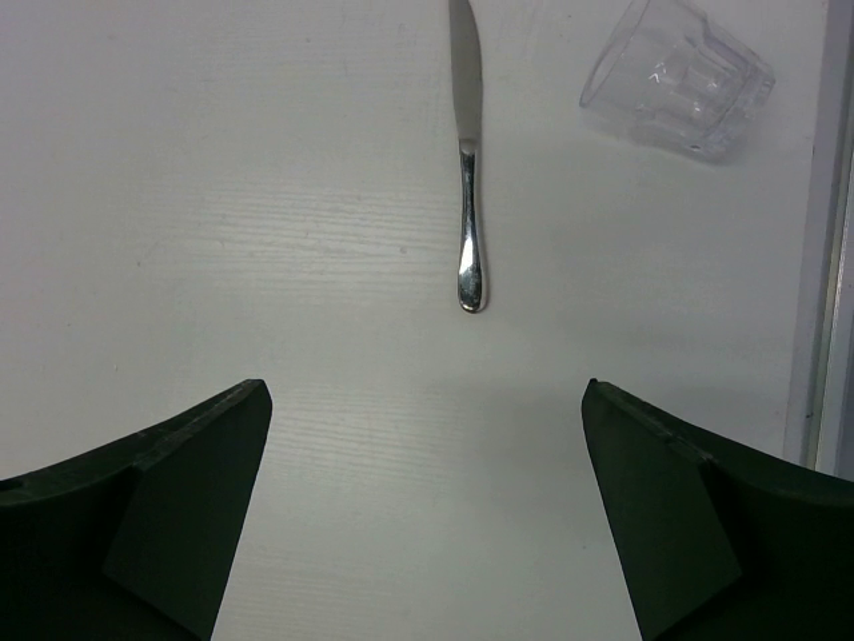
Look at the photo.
If the knife at (465, 172) were in the middle of the frame, which direction, right or left, would the camera turn to put the table edge rail at (821, 269) there instead?
Answer:
right
If the image were rotated 180 degrees, which side of the knife at (465, 172) would the table edge rail at (821, 269) be on, right or left?
Answer:
left
